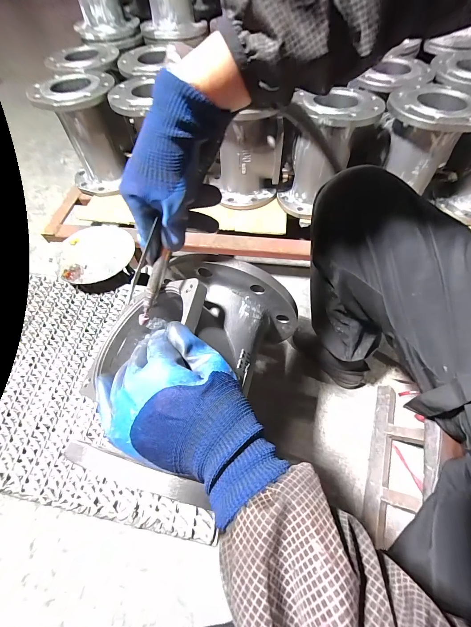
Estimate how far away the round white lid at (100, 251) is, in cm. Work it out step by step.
Edge pixels: (58, 254), (134, 254)
Actual span ≈ 16.4 cm
Span in pixels = 134 - 58 = 76 px
Focal length ≈ 270 px
Depth = focal length · actual span / span in pixels = 270 · 16.4 / 76 = 58.3 cm
